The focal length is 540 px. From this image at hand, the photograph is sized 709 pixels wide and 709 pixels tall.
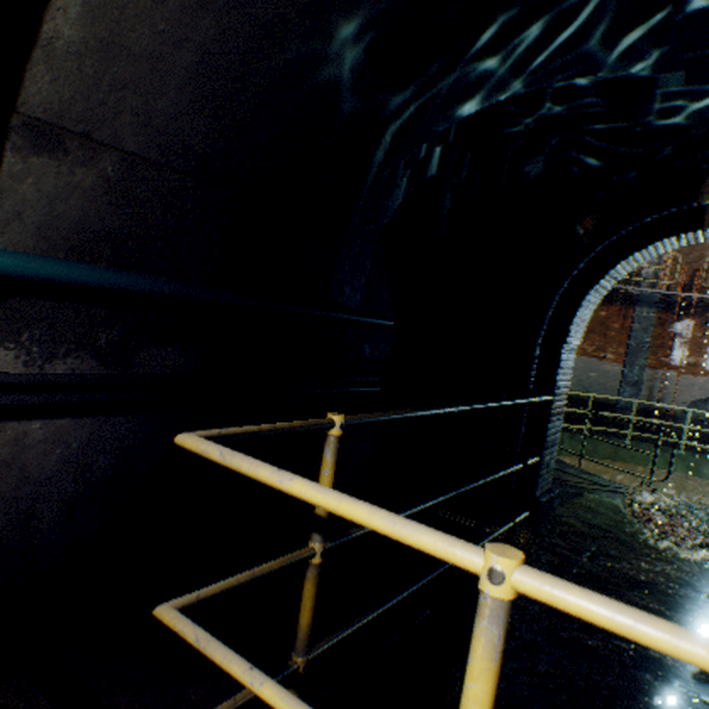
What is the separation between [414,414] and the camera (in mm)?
2539

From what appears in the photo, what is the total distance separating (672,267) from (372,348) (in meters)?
17.9

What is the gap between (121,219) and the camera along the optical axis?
260cm

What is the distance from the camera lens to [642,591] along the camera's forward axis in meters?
6.45

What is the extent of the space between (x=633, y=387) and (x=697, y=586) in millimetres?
14146

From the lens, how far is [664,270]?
19485mm

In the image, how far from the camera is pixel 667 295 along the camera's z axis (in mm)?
19537

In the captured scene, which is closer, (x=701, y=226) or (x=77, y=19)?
(x=77, y=19)

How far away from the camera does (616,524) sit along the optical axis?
8542 mm

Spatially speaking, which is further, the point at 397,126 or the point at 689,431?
the point at 689,431

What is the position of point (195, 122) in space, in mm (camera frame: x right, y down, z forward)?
(-819, -1177, 2716)

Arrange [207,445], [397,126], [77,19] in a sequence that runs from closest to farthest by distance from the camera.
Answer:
[207,445]
[77,19]
[397,126]

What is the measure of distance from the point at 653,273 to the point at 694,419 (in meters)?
5.15

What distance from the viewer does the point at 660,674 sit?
189 inches

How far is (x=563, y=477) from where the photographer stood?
10.6 metres

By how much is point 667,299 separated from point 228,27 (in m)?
20.5

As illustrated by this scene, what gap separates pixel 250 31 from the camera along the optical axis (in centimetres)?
262

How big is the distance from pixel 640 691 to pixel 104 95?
554 centimetres

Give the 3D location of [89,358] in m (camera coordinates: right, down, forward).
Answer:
(-1.34, 0.02, 2.63)

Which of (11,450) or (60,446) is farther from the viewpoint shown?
(60,446)

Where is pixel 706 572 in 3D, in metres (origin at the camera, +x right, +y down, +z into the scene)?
(4.55, 2.85, 7.41)

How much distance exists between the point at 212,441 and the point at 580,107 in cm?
485

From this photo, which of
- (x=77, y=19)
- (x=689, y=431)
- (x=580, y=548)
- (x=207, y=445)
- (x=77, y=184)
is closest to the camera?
(x=207, y=445)
